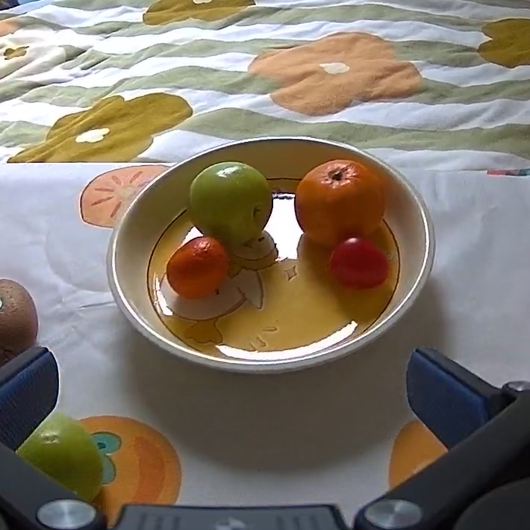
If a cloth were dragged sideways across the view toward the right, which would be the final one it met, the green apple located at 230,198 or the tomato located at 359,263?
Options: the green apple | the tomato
the tomato
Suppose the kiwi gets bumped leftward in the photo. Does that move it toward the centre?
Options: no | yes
no
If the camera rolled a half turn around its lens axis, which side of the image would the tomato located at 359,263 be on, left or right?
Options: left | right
left
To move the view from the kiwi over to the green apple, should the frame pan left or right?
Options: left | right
right
